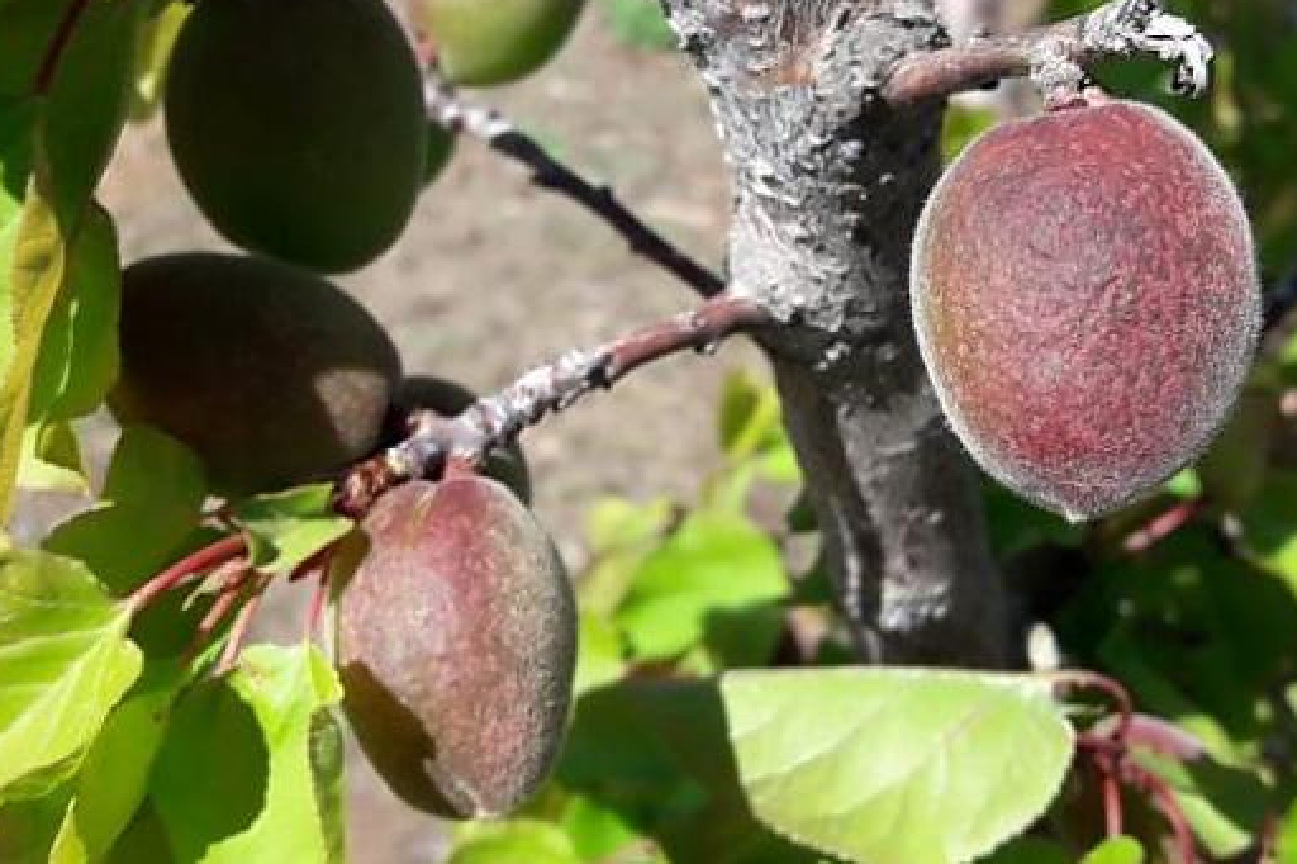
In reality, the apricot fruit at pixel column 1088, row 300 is 3.8 centimetres wide.
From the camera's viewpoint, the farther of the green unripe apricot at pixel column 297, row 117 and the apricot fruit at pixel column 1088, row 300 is the green unripe apricot.
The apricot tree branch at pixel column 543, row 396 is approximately 0.6 centimetres in width.
